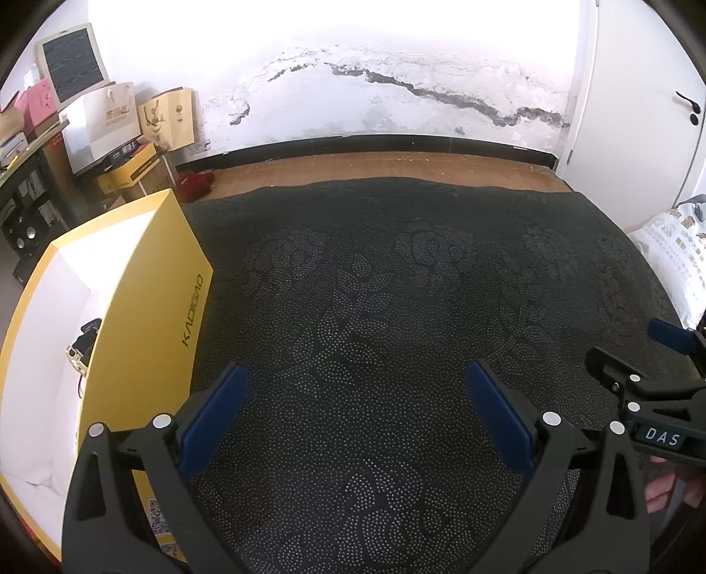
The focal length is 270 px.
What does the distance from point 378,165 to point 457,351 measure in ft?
4.204

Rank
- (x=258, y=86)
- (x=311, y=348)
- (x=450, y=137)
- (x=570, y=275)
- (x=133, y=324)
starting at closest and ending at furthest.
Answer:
1. (x=133, y=324)
2. (x=311, y=348)
3. (x=570, y=275)
4. (x=258, y=86)
5. (x=450, y=137)

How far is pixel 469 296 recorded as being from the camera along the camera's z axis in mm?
235

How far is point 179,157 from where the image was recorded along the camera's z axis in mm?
1288

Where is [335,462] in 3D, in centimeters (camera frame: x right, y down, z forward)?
(-1.3, 11.9, 15.4)

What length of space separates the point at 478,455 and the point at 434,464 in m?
0.033

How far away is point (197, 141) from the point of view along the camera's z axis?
123.2 centimetres

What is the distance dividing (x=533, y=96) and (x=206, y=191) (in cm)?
194.2

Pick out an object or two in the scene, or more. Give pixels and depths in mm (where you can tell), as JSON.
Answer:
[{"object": "dark cloth", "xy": [397, 309], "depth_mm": 230}, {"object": "yellow box", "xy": [146, 309], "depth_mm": 143}, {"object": "jewelry", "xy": [84, 349]}]

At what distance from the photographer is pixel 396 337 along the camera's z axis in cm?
21.4

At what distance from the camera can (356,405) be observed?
180mm

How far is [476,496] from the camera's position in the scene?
0.424 ft

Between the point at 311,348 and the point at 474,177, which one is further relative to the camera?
the point at 474,177

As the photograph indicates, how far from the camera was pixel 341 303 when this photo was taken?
0.236 metres

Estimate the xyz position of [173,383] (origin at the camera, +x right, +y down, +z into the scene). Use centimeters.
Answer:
(-13.5, 7.3, 15.9)

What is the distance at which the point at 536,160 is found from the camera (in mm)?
1350

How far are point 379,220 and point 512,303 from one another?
171 millimetres

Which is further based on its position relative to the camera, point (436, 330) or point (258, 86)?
point (258, 86)
